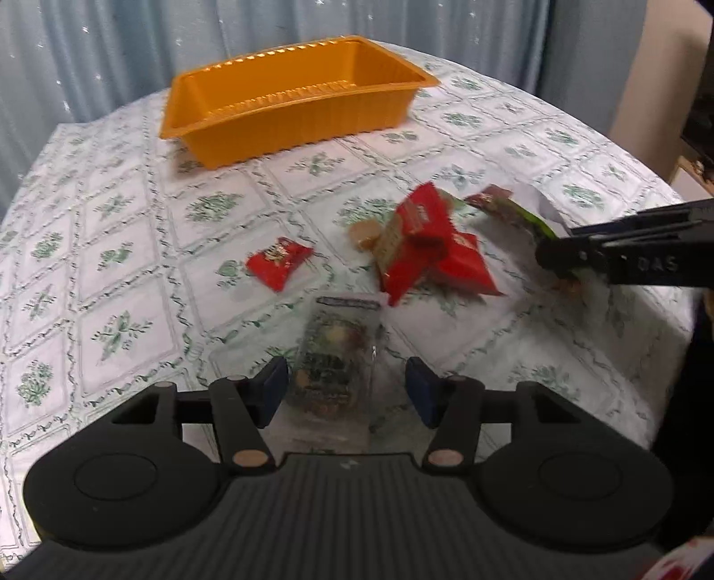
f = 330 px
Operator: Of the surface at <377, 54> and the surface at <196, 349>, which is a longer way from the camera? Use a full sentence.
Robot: Between the surface at <377, 54> and the surface at <196, 349>, the one lying at greater depth is the surface at <377, 54>.
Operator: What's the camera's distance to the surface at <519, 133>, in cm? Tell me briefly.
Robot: The depth of the surface at <519, 133> is 33.3 cm.
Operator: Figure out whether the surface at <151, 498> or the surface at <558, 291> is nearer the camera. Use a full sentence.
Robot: The nearer to the camera, of the surface at <558, 291> and the surface at <151, 498>, is the surface at <151, 498>.
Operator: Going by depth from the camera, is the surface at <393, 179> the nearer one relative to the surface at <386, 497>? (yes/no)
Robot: No
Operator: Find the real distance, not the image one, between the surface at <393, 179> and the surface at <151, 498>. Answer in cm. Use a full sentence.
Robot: The direct distance between the surface at <393, 179> and the surface at <151, 498> works out to 27.7 cm.
